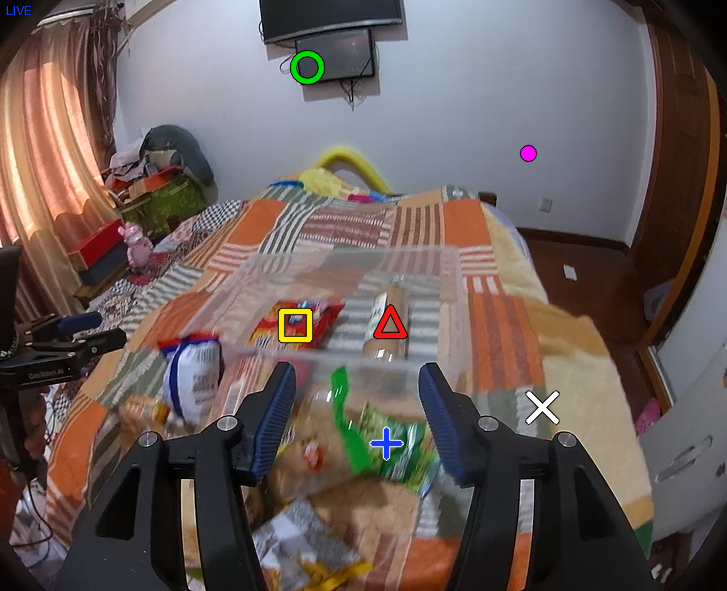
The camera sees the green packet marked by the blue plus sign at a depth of 17.7 centimetres.
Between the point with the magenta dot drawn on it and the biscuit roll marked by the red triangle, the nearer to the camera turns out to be the biscuit roll marked by the red triangle.
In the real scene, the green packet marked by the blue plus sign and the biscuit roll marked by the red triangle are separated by 11.2 centimetres, point to point.
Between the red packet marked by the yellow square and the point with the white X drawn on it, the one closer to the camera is the point with the white X drawn on it.
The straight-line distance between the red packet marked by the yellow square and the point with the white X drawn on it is 24.6 centimetres.
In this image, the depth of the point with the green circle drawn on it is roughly 103.6 centimetres.
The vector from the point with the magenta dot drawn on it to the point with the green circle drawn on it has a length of 128.1 centimetres.
